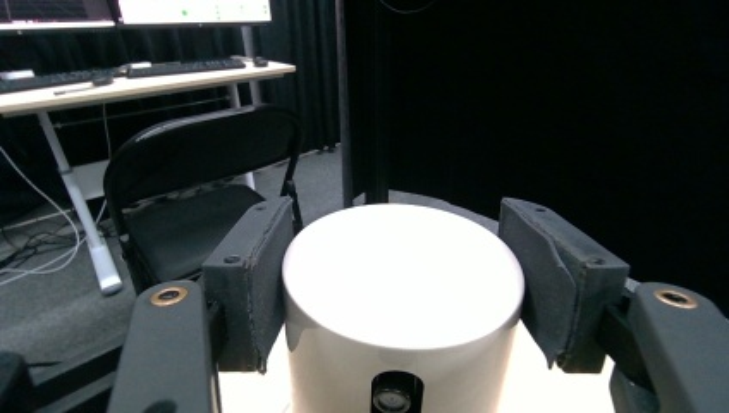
Where along the depth axis is the spot at pixel <76, 191>, counting from the camera?
A. 150.7 cm
B. 282.3 cm
C. 80.5 cm
D. 528.8 cm
Answer:
A
How much distance separates the camera from the spot at pixel <509, 38>?
A. 482.9 cm
B. 229.2 cm
C. 51.6 cm
D. 108.8 cm
Answer:
D
What's the camera depth reading for the white cylinder seen at <401, 291>?
A. 1.7 cm
B. 6.8 cm
C. 0.9 cm
D. 3.4 cm
Answer:
B
Check if the spot at pixel <427, 162> is closer to camera than the spot at pixel <624, 28>.
A. No
B. Yes
Answer:
A
Please tell me whether the spot at pixel <138, 116> or the spot at pixel <258, 302> is farther from the camera.
A. the spot at pixel <258, 302>
B. the spot at pixel <138, 116>
Answer:
B
How far is the spot at pixel <463, 128> from where the picture was taken?
A. 80.3 cm
B. 129.6 cm
C. 30.8 cm
D. 49.7 cm
Answer:
B
